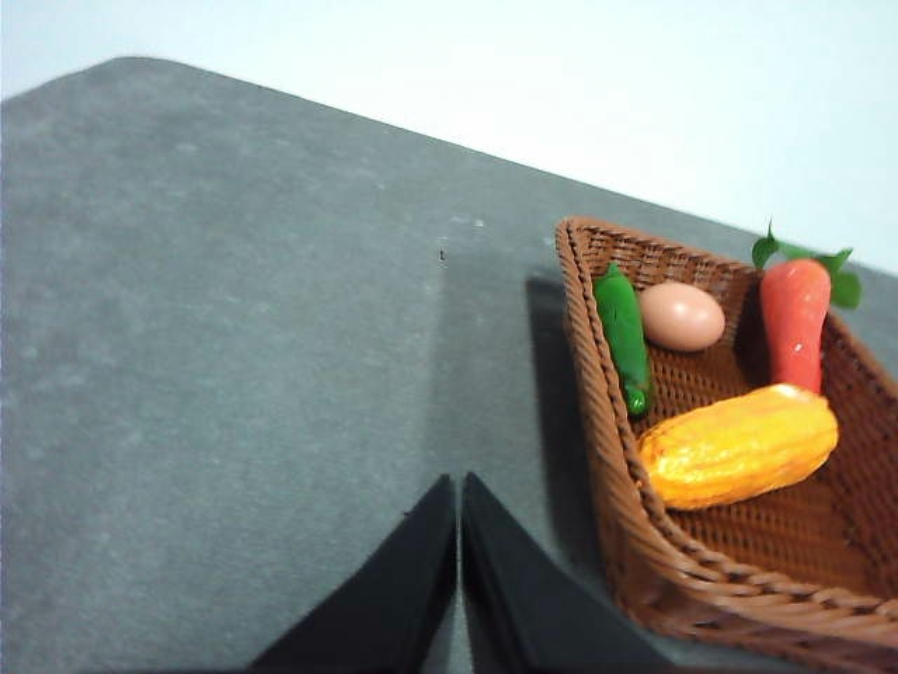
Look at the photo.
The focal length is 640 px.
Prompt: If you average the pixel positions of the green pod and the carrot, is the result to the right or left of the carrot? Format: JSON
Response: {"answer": "left"}

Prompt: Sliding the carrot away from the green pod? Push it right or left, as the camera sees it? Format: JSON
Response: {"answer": "right"}

